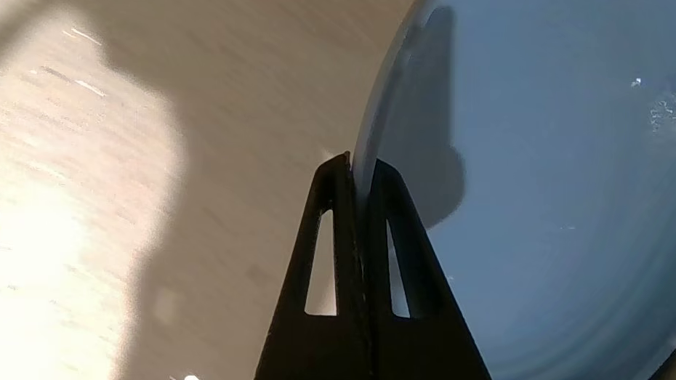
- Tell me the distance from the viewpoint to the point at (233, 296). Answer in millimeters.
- 256 mm
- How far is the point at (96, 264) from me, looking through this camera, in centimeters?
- 21.8 cm
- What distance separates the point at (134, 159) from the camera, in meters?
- 0.210 m
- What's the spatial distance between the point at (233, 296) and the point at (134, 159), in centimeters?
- 9.4 cm
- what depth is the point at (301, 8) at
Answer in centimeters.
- 22.1 cm
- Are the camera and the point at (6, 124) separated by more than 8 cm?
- Yes
